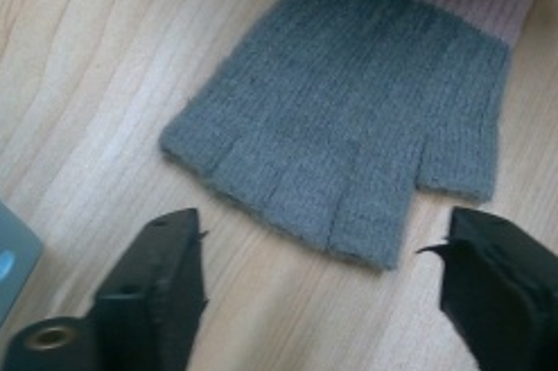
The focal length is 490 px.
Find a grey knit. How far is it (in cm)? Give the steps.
Pixel: (342, 114)
Edges: (236, 50), (492, 191)
Size in pixels = √((492 − 236)² + (191 − 50)²) = 292 px
True size ≈ 10.9 cm
Distance = focal length × true size / size in pixels = 490 × 10.9 / 292 = 18.3 cm
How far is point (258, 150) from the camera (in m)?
0.176
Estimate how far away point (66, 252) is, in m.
0.163
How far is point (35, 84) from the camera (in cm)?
17.8
